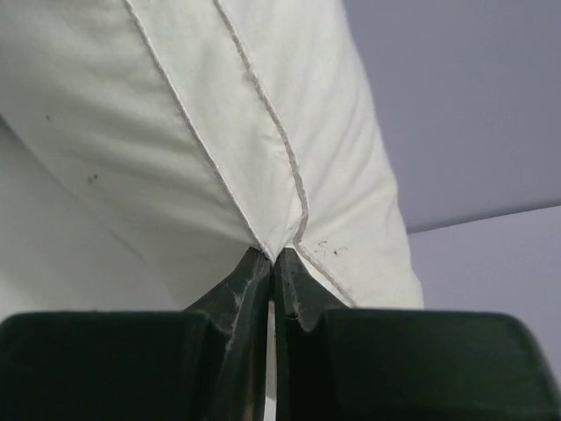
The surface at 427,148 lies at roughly 60.9 cm from the camera.
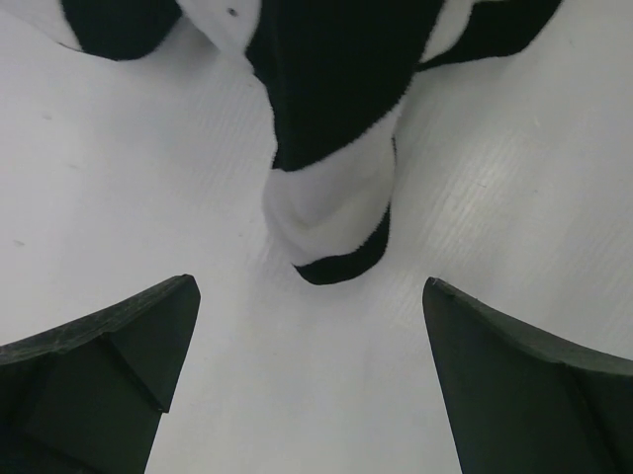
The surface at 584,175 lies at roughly 21.0 cm from the camera.
